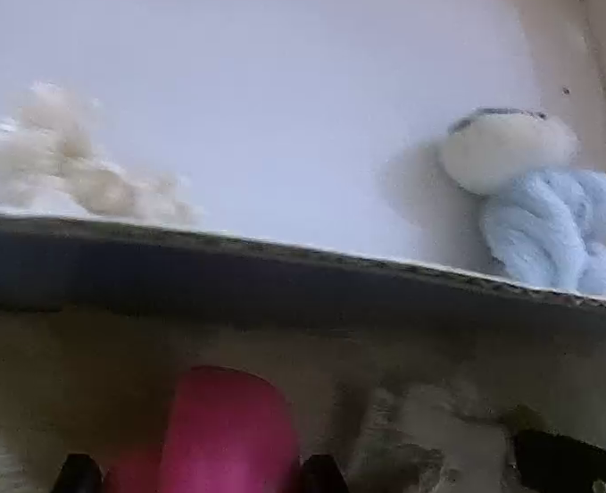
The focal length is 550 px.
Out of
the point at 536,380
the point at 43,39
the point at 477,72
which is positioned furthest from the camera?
the point at 477,72

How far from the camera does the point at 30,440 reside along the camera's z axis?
0.399ft

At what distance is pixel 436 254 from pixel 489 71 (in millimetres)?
106

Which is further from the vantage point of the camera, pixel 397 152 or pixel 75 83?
pixel 397 152

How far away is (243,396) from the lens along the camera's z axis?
10.5 centimetres

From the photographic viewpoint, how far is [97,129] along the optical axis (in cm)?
16.5

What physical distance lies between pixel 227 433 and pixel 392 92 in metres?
0.164

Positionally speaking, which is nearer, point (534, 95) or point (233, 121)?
point (233, 121)

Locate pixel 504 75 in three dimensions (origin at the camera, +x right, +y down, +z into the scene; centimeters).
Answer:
(10.2, -8.6, 25.3)

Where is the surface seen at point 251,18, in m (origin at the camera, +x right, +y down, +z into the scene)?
(-0.017, -0.088, 0.199)

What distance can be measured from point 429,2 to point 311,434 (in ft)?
0.665

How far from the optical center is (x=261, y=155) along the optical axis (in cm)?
18.6

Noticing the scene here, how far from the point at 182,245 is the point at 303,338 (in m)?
0.126

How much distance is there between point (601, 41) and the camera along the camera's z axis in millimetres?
298

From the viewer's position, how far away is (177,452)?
91 millimetres

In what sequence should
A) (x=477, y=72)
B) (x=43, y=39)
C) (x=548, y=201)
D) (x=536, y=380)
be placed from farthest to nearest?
(x=477, y=72) → (x=536, y=380) → (x=548, y=201) → (x=43, y=39)

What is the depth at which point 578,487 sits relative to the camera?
148mm

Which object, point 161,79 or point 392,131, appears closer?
point 161,79

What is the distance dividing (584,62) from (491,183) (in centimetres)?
16.5

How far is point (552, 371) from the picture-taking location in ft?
0.704

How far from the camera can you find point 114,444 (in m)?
0.131

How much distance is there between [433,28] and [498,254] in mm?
113

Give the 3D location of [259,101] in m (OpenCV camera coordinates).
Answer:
(-0.014, -0.052, 0.191)
